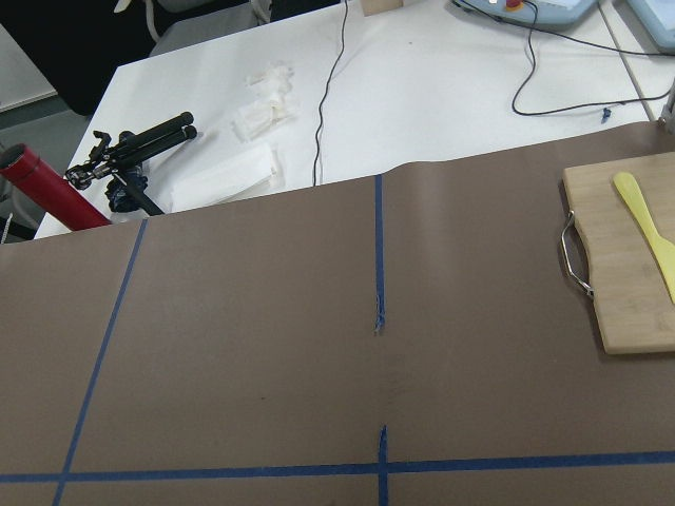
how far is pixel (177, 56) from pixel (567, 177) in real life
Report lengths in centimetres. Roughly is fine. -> About 111 cm.
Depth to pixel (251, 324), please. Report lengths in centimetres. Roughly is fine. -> I'd estimate 64 cm.
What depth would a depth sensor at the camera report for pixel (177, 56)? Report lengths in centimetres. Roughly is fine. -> Approximately 131 cm.
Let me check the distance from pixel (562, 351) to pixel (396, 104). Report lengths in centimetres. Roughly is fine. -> About 60 cm apart.
